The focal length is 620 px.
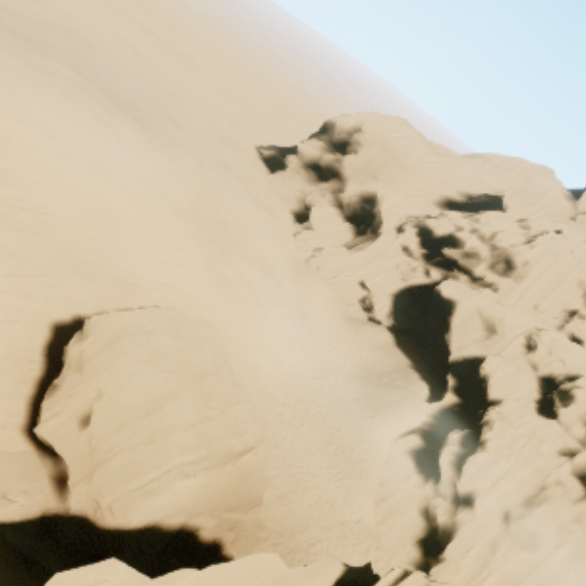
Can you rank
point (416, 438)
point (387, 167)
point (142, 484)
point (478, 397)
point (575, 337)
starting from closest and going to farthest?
1. point (142, 484)
2. point (416, 438)
3. point (478, 397)
4. point (575, 337)
5. point (387, 167)

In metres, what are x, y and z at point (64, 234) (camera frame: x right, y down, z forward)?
(-10.94, -2.78, 31.61)

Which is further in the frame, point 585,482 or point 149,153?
point 149,153

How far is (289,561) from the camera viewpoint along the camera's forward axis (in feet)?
92.6

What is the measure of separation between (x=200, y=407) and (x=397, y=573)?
11800 mm

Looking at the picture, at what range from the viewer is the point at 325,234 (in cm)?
6622

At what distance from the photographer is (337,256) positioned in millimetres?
60395

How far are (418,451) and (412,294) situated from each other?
2304 cm

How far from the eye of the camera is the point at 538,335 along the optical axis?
154 feet

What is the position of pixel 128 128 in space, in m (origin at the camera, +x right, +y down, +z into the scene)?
(-11.78, -11.99, 47.18)

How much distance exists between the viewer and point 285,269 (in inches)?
2094

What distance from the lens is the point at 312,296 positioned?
52.1 m

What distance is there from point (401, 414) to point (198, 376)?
19.5 meters

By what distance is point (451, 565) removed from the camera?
2981 centimetres

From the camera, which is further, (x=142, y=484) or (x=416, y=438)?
(x=416, y=438)

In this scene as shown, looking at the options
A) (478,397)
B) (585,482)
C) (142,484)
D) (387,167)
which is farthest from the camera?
(387,167)

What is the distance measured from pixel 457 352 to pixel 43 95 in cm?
3366

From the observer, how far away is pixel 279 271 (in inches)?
2027

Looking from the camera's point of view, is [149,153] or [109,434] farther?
[149,153]

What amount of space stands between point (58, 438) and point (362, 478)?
18249 millimetres

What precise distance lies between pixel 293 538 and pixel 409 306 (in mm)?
31774

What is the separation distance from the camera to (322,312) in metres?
50.9

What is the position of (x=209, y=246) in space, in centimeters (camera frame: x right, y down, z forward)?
(-540, -308, 4278)
